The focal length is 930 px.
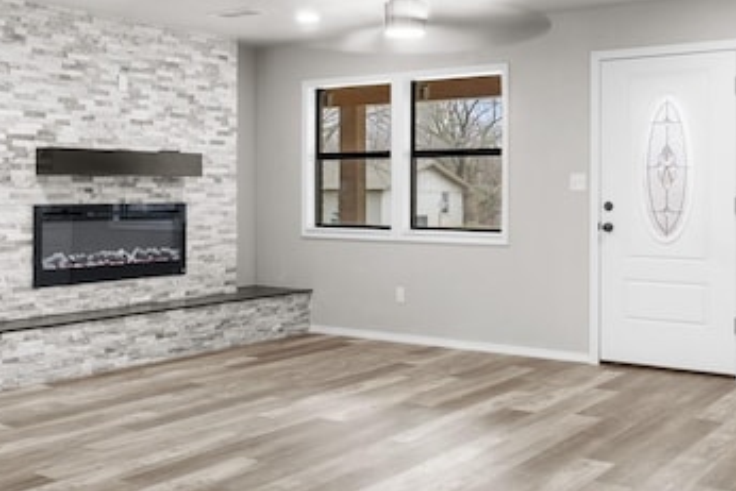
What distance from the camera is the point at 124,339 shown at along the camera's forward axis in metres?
6.32

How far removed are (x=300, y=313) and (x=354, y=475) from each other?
3780 mm

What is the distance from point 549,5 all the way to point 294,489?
3672 mm

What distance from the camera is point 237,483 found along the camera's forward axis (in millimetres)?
3791

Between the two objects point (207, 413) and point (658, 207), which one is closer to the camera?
point (207, 413)

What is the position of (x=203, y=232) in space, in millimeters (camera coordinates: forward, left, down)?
(7356, 1277, -104)

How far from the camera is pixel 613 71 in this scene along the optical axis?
603 centimetres

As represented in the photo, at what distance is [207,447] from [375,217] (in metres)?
3.47

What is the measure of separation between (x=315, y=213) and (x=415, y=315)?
130 centimetres

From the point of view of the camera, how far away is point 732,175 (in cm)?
560

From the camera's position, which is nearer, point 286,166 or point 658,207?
point 658,207

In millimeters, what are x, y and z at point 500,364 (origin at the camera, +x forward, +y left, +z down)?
(6250, -895, 797)

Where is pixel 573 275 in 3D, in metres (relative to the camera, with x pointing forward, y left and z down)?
(6.29, -1.40, 0.20)

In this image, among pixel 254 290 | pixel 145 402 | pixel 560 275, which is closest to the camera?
pixel 145 402

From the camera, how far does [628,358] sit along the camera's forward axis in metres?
6.09

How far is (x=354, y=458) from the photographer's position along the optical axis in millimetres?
4119

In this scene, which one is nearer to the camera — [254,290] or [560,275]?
[560,275]

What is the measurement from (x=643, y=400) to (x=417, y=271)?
2.42 meters

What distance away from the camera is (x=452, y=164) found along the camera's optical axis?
7.08 meters

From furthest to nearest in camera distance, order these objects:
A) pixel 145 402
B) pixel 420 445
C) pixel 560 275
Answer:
pixel 560 275 > pixel 145 402 > pixel 420 445

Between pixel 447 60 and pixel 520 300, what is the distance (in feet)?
6.07

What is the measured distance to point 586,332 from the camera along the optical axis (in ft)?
20.5

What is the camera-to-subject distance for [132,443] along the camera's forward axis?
4.42 meters
